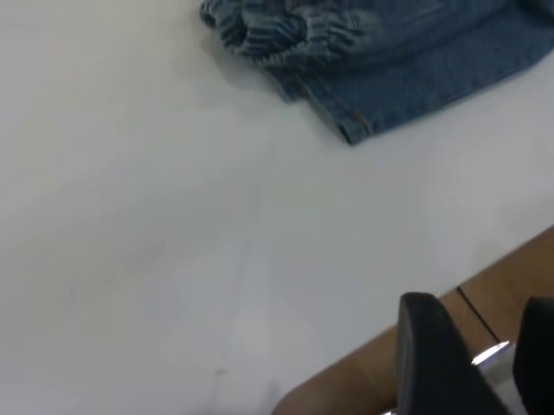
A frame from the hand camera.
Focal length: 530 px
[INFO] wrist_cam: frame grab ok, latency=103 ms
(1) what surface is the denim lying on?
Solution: A plain white tabletop
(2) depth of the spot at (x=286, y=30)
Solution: 40.4cm
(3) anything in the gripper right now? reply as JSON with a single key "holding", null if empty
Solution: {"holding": null}
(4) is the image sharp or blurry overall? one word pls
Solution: Blurry
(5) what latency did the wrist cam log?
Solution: The wrist cam logged a latency of 103 ms.
